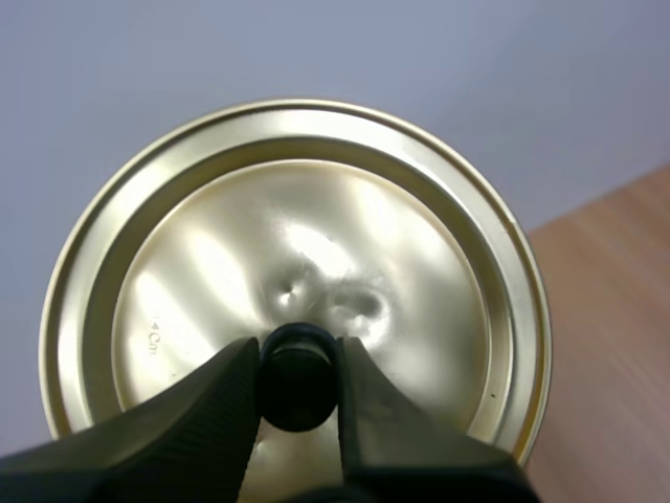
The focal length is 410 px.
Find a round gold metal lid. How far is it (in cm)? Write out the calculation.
Location: (273, 214)
Endpoints: (58, 261), (541, 288)
Apparent size = √((541 - 58)² + (288 - 261)²) = 484 px
Physical size ≈ 16.6 cm
Distance = focal length · physical size / apparent size = 410 · 16.6 / 484 = 14.1 cm
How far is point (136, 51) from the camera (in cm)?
23.8
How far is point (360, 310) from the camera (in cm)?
14.9
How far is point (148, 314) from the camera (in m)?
0.15
